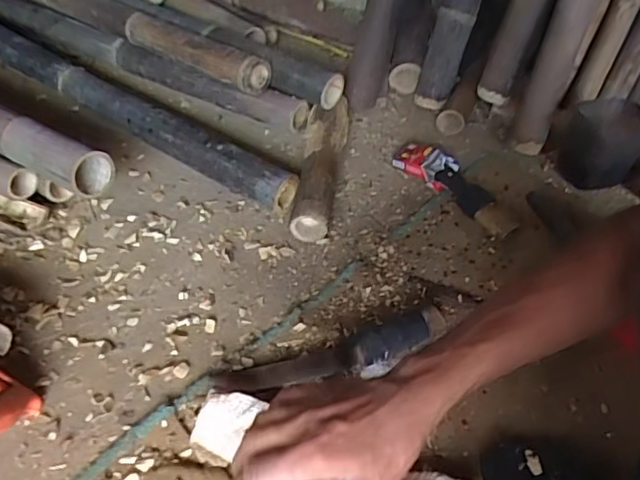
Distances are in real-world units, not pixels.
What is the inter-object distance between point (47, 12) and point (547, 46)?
1.026 m

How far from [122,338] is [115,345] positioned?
0.50 inches

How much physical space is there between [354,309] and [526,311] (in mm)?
333

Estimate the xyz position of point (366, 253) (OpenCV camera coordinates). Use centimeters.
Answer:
(7.0, 2.1, 79.8)

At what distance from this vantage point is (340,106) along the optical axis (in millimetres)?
974

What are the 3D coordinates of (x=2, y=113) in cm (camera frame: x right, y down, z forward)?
(-46.7, -18.7, 77.3)

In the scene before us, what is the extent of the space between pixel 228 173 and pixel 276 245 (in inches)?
5.86

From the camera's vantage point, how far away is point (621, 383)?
2.196 ft

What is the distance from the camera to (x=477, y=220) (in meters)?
0.850

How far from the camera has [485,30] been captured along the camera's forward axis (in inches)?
41.36

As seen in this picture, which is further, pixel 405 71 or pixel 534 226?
pixel 405 71

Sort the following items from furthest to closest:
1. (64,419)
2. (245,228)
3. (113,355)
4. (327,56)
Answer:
(327,56) → (245,228) → (113,355) → (64,419)

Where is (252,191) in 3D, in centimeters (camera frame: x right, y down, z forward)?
(-10.7, -7.7, 83.3)

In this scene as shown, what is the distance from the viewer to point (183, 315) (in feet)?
2.326

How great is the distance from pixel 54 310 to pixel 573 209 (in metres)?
0.809

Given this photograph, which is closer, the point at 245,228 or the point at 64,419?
the point at 64,419

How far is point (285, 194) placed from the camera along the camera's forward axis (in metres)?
0.856

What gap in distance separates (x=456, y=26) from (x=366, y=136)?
0.854 ft

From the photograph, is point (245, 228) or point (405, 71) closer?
point (245, 228)

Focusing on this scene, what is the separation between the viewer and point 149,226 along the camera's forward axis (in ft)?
2.672

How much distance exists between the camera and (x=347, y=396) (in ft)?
1.374

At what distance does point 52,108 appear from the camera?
3.377ft

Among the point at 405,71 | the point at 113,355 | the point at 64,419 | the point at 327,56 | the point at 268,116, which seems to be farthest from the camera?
the point at 327,56
